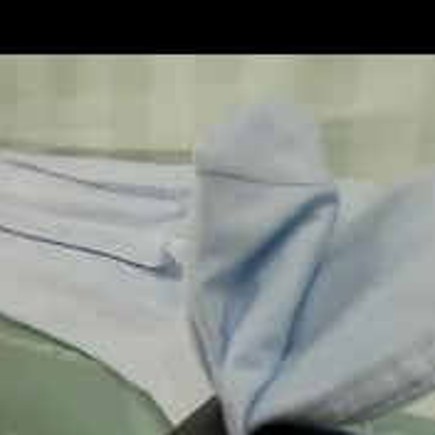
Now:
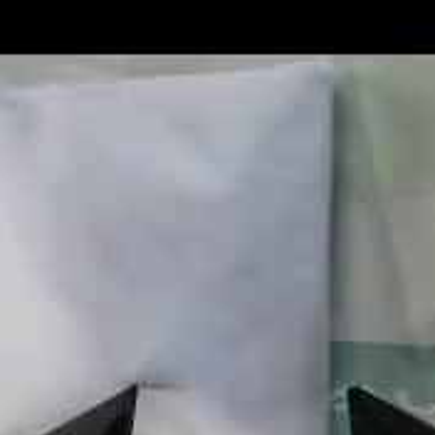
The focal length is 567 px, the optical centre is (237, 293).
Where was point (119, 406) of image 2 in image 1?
on the gripper
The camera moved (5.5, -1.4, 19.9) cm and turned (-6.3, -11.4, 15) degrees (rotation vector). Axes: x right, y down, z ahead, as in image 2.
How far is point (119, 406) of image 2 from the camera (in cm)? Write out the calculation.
Match in image 1: it moves with the camera, so can't triangulate
Estimated depth ≈ 17.5 cm
